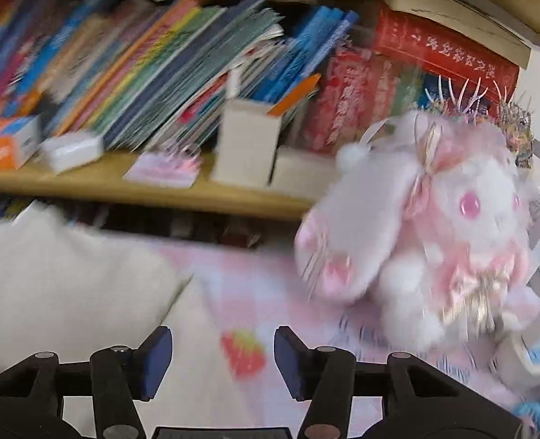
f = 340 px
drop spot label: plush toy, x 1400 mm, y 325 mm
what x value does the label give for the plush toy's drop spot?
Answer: the label gives x as 1400 mm.
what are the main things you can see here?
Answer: books, a shelf, a plush toy, pale fabric, black gripper fingers
Quick one: depth of the cloth seen at 255,282? No need to be exact.
Answer: Estimated at 26 cm.
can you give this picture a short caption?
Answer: a robot gripper reaches toward a soft, pale scene with a fluffy pink and white plush beneath a shelf of colourful books.
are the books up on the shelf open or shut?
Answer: they look shut, packed together in a row with many of them leaning over.
